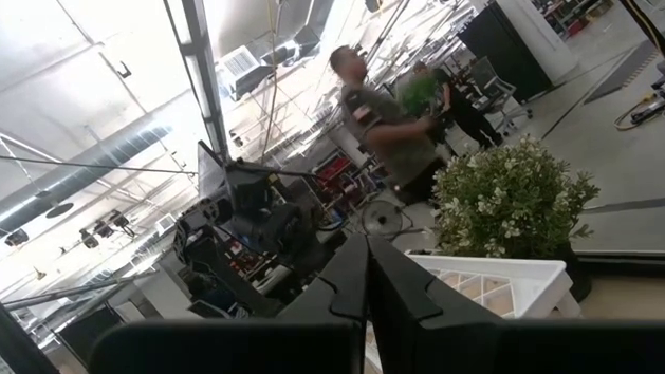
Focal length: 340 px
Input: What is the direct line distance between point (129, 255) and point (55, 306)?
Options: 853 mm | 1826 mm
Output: 853 mm
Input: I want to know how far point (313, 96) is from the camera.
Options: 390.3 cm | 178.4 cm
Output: 390.3 cm
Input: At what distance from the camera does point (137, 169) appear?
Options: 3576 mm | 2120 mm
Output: 3576 mm
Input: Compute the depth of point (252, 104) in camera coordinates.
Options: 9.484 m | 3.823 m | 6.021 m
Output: 3.823 m
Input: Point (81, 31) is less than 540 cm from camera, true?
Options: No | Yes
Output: Yes
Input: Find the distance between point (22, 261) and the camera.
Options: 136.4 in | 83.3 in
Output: 136.4 in
